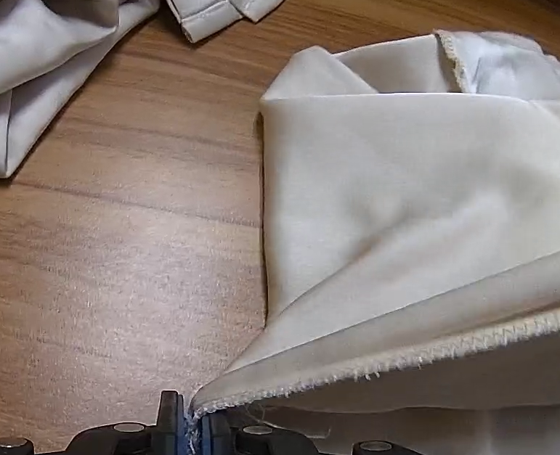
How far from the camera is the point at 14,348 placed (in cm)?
16.2

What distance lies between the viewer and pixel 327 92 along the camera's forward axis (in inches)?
8.77

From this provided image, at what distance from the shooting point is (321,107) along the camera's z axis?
205 mm

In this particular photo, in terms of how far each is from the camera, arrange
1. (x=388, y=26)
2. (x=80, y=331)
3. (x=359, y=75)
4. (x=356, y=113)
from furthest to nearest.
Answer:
(x=388, y=26) > (x=359, y=75) > (x=356, y=113) > (x=80, y=331)

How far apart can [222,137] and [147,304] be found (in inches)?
3.12

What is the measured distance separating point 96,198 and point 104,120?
0.125ft

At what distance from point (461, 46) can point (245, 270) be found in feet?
0.497

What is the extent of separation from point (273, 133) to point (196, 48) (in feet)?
0.225

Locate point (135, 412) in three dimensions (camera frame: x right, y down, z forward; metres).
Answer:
(-0.045, 0.059, 0.162)

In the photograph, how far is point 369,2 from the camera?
0.298 m

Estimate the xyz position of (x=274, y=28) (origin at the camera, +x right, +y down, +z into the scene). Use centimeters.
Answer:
(0.0, -10.1, 26.6)

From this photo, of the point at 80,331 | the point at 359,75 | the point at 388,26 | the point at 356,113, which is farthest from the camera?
the point at 388,26

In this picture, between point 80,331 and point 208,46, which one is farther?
point 208,46

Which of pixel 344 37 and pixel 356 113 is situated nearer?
pixel 356 113

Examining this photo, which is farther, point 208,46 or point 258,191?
point 208,46

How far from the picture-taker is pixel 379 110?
196mm

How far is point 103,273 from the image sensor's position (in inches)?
7.18

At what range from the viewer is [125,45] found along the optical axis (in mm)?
238

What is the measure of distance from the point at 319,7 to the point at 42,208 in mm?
185

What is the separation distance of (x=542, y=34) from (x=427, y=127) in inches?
8.79

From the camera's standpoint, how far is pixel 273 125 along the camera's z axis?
0.214 m

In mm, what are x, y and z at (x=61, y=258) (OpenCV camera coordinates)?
(-76, 10, 181)

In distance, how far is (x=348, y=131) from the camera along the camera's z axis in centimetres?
19.6
